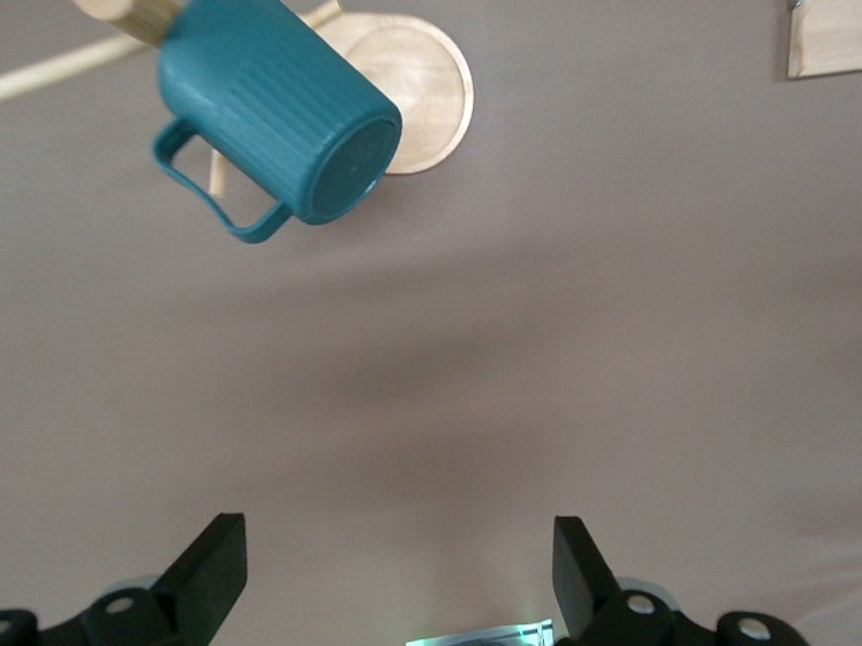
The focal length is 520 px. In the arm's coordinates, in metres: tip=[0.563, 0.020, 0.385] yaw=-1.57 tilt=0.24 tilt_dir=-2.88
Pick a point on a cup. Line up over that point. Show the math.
Cup: at (252, 84)
Spot straight below the gripper: (400, 271)
Error right in the image ≈ -0.063 m
Error up in the image ≈ 0.144 m
Image right, in the arm's axes = (cos(yaw), sin(yaw)) = (cos(-1.57), sin(-1.57)) = (0.001, -1.000)
Image up, in the arm's axes = (-sin(yaw), cos(yaw)) = (1.000, 0.001)
Move = error right · image right + error up · image up = -0.063 · (0.001, -1.000) + 0.144 · (1.000, 0.001) = (0.144, 0.063) m
Goal = tip + move = (0.563, 0.020) + (0.144, 0.063) = (0.707, 0.083) m
Length of the move = √(0.144² + 0.063²) = 0.157 m
Lined up already (within 0.02 m)? 0.157 ≥ 0.02, so no
